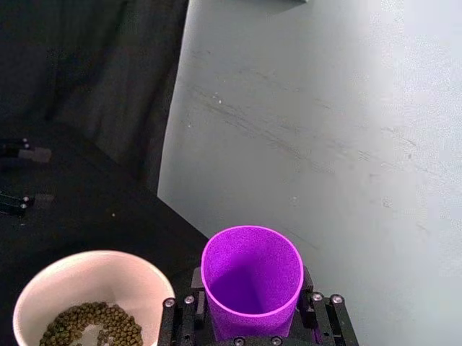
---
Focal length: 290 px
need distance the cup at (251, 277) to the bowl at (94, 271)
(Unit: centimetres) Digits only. 21.7
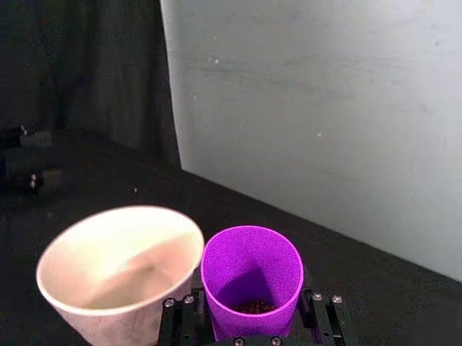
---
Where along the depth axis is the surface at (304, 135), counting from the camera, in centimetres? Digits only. 70.8
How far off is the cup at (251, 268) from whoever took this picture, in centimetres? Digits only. 16.8
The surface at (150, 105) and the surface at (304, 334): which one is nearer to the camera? surface at (304, 334)
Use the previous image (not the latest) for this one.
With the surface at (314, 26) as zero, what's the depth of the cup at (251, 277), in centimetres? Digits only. -49.0
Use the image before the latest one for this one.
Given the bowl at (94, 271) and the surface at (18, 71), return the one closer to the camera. bowl at (94, 271)
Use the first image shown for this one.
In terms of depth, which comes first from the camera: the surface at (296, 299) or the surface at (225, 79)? surface at (296, 299)
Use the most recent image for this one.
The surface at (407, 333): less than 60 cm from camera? yes
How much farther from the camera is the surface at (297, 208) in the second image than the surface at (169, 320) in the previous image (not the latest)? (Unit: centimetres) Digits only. 67.0
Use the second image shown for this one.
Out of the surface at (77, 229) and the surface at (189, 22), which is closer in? surface at (77, 229)
